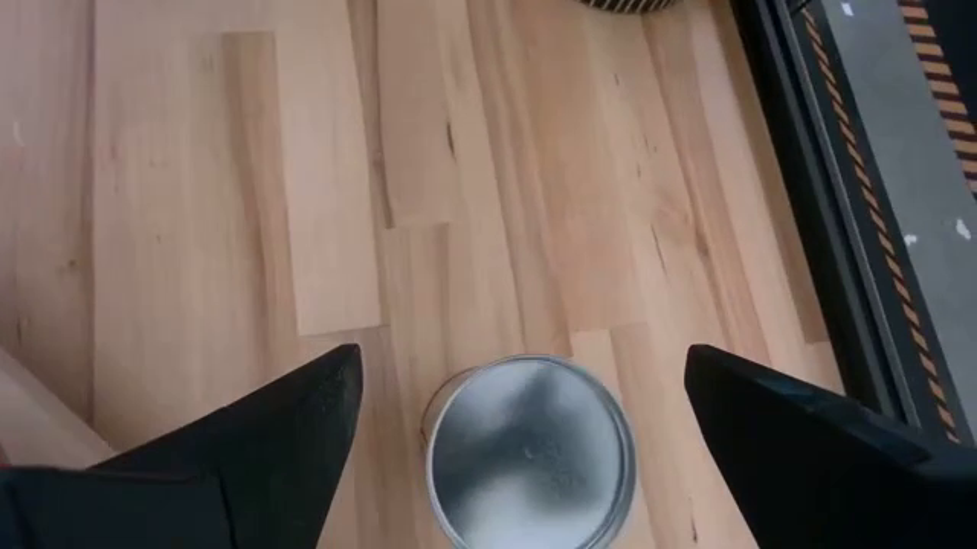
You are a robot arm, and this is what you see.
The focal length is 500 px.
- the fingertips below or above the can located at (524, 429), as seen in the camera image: above
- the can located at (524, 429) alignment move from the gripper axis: right: 0.001 m; down: 0.046 m
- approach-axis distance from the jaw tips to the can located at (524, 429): 0.036 m
